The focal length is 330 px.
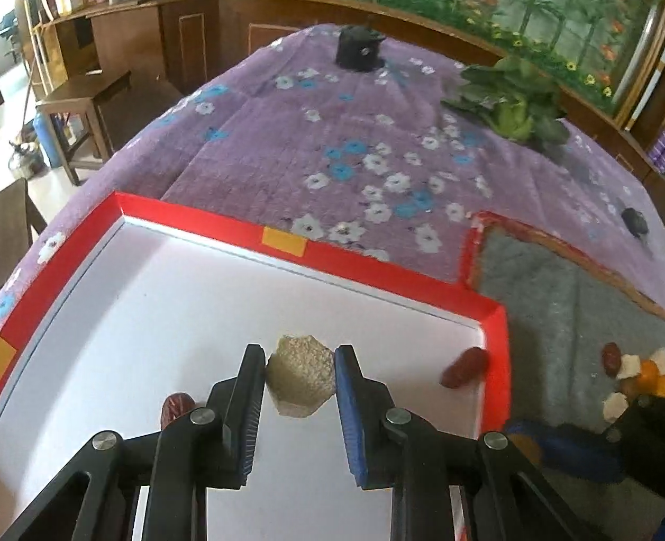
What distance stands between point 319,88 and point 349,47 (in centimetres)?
10.2

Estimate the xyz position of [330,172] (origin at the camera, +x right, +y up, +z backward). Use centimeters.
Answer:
(-0.1, 7.9, -25.6)

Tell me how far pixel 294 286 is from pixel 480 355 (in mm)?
111

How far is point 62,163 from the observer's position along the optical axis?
1.040m

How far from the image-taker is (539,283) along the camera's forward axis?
0.226 metres

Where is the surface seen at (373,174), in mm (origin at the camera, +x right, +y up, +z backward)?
(35, 80, -264)

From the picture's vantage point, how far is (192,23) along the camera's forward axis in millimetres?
942

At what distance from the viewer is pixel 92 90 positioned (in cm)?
81.0

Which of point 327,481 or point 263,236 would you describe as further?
point 263,236

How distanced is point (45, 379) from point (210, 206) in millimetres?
159

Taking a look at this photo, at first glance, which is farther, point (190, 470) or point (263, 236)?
point (263, 236)

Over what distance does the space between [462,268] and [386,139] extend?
154mm

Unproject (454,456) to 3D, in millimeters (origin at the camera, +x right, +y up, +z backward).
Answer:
(32, -46, -68)

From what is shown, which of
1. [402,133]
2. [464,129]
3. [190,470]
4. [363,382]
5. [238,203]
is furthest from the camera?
[464,129]

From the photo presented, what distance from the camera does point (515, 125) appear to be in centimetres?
33.8

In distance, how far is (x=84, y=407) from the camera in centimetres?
11.6

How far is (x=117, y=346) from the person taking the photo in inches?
5.52

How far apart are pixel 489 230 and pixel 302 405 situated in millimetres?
209

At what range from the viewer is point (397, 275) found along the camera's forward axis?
17.5 cm

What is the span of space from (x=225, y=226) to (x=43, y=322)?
0.127 meters

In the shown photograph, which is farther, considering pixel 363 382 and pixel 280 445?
pixel 280 445

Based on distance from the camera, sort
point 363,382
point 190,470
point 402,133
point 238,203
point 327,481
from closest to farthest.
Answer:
point 190,470, point 363,382, point 327,481, point 238,203, point 402,133

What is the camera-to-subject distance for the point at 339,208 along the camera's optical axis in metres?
0.234
